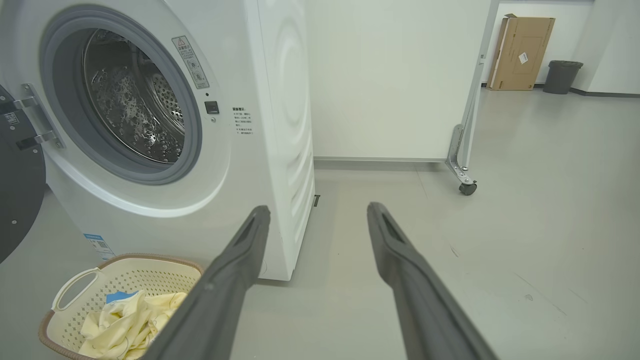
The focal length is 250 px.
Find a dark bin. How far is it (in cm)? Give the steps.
Location: (560, 76)
Edge pixels: (547, 73), (573, 79)
Size in pixels = √((573 − 547)² + (79 − 73)²) = 27 px
Physical size ≈ 24.1 cm
Distance = focal length × physical size ÷ size in pixels = 250 × 24.1 ÷ 27 = 223.1 cm
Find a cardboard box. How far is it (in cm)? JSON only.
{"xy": [520, 53], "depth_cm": 233.7}
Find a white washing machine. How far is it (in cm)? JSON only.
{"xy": [240, 165], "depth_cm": 46.9}
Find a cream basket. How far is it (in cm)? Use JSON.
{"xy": [85, 280], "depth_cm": 53.3}
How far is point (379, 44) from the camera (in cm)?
89.7
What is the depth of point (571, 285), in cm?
60.8
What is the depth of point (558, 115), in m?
1.736
